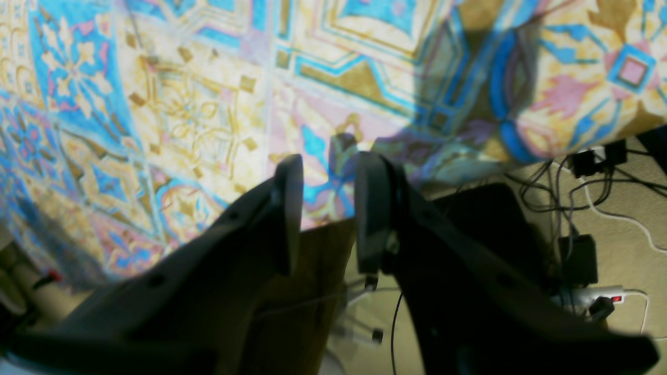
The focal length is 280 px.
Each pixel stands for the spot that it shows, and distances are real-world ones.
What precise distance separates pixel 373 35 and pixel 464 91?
0.042 meters

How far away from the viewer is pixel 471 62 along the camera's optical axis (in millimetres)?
106

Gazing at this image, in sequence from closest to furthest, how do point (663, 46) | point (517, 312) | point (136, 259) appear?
point (517, 312) → point (663, 46) → point (136, 259)

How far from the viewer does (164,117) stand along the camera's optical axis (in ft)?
0.558

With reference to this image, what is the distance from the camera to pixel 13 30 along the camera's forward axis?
0.562 ft

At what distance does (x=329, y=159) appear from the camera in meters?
0.149

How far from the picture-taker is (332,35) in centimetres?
11.6

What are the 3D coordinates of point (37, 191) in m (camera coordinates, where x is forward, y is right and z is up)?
(0.288, -0.313, -0.001)

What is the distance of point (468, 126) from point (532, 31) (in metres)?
0.038

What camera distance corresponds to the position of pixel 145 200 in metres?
0.227

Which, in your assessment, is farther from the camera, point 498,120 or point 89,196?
point 89,196

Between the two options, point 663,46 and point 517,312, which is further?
point 663,46

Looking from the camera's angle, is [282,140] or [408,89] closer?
[408,89]

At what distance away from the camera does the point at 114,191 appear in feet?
0.770

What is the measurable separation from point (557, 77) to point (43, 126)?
33.3 cm

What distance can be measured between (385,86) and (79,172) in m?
0.269

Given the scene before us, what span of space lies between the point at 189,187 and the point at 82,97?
0.088m

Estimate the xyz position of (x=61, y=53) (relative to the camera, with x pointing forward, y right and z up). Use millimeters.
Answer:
(169, -169, 84)

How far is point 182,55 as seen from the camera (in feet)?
0.466

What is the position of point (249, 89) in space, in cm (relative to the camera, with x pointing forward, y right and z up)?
(14.1, -4.5, 5.0)

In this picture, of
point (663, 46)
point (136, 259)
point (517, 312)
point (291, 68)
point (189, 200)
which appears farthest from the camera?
point (136, 259)

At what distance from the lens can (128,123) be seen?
7.20 inches
